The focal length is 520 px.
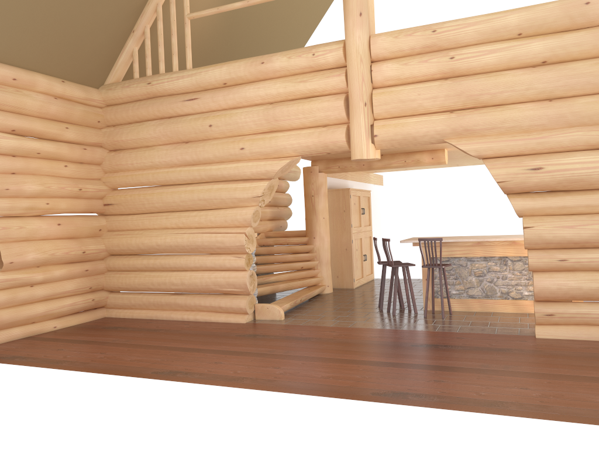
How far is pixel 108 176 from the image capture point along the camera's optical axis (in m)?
9.99

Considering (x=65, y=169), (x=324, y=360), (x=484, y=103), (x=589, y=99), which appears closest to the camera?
(x=324, y=360)

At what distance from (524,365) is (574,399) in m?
1.05

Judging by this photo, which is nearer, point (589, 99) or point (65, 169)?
point (589, 99)

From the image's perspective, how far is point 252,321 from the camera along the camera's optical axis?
8.93 meters

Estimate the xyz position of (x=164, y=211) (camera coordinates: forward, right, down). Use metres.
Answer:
(9.69, -2.53, -0.23)

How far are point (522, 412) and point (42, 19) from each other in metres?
8.59

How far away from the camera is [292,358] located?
6.44 metres

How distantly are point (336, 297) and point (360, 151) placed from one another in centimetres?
429

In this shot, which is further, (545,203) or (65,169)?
(65,169)

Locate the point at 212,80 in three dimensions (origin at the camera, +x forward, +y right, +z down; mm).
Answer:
(9014, -1509, -2506)

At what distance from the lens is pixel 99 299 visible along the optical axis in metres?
9.83

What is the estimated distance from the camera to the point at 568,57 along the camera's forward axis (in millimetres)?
6905

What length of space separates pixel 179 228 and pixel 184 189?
744 mm

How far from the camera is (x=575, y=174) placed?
6723 mm

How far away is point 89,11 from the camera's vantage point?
8.79m

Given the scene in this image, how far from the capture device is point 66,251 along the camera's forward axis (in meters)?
9.08

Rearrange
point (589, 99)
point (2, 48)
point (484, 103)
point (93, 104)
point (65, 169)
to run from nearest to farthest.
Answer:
point (589, 99)
point (484, 103)
point (2, 48)
point (65, 169)
point (93, 104)

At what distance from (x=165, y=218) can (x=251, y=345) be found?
348cm

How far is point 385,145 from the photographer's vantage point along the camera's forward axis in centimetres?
786

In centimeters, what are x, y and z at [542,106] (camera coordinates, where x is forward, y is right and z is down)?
(693, 325, -158)

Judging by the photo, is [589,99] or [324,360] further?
[589,99]

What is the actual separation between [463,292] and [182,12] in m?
7.66
